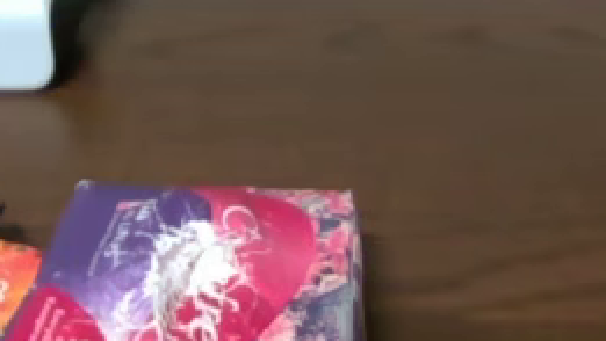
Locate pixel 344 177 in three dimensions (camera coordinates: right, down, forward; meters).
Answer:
(0.022, 0.003, 0.402)

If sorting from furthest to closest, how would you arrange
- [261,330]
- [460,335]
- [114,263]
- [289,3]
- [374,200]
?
[289,3] → [374,200] → [460,335] → [114,263] → [261,330]

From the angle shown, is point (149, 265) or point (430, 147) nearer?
point (149, 265)

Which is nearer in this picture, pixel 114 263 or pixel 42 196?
pixel 114 263

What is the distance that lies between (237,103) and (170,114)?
0.138 ft

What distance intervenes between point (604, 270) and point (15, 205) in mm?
288

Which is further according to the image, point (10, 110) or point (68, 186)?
point (10, 110)

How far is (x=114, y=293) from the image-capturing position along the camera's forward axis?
25.6 cm

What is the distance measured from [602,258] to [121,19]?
1.244 feet

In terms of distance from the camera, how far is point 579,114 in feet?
1.466

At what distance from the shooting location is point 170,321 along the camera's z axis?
9.61 inches

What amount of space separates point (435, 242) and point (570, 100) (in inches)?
6.36

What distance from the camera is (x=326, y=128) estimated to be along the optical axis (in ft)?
1.440

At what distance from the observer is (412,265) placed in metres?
0.349

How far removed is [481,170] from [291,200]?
0.144 metres

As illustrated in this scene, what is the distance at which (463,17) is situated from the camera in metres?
0.556

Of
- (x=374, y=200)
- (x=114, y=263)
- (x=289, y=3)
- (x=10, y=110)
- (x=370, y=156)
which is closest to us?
(x=114, y=263)

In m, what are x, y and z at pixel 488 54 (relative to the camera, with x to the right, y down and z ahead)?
(0.127, -0.080, 0.510)

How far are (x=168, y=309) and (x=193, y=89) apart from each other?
0.823 ft

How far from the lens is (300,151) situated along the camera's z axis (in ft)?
1.385

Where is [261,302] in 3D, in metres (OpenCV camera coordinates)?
(-0.014, 0.043, 0.254)

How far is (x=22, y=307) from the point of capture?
0.835 feet

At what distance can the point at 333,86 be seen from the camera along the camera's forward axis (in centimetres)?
47.8
